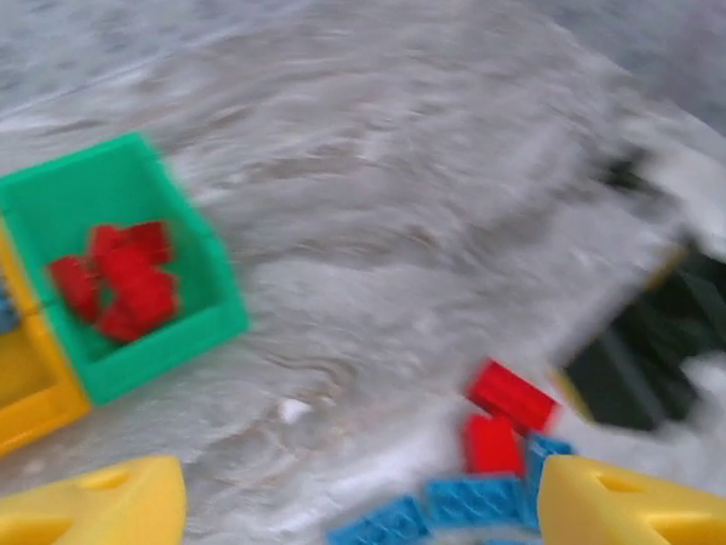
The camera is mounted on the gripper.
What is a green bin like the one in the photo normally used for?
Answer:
It is normally used for storing or sorting small items.
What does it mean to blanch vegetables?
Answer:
Boil them briefly, then cool them in ice water.
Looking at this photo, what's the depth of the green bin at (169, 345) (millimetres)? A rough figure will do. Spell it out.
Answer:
Three hundred ninety millimetres
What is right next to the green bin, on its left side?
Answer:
A yellow-orange bin is right next to the green bin.
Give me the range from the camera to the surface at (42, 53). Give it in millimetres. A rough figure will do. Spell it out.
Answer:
Five hundred forty-eight millimetres
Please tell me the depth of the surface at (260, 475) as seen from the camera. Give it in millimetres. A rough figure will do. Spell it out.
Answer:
Three hundred eighty-eight millimetres
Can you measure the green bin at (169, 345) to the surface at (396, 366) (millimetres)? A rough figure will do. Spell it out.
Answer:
One hundred seventy-three millimetres
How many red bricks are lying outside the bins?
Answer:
Two red bricks are lying outside the bins.
